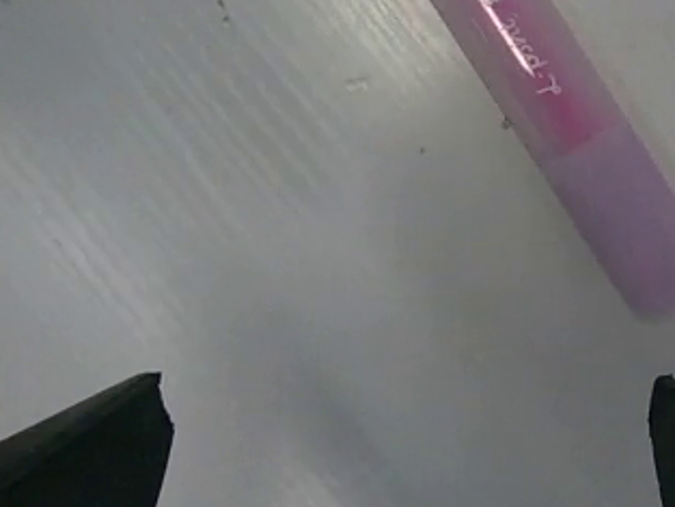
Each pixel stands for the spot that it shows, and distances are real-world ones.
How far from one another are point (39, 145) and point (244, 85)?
5.7 cm

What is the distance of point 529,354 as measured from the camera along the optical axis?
0.223 meters

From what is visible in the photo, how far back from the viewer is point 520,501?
0.755 feet

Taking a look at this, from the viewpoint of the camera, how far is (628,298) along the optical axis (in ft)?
0.687

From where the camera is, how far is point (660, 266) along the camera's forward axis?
0.647ft

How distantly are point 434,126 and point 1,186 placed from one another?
11.5 centimetres

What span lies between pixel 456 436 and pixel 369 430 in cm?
2.4

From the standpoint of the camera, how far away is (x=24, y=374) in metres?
0.243

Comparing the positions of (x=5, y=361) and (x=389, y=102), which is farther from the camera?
(x=5, y=361)

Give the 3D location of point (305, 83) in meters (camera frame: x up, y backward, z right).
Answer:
(0.043, -0.219, -0.008)

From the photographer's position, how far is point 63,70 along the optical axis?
0.227 metres

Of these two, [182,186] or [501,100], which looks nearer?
[501,100]

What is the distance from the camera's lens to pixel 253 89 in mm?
221

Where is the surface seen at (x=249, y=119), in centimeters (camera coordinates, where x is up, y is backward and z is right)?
(3.4, -22.3, -2.2)

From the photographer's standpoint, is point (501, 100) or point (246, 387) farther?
point (246, 387)

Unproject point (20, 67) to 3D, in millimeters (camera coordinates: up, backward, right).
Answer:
(47, -229, -80)

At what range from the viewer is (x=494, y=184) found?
0.710ft

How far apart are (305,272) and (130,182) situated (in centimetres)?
5.1

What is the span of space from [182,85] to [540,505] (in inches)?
5.84

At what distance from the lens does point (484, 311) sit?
0.730 ft

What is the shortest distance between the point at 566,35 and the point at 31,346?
16.4 cm
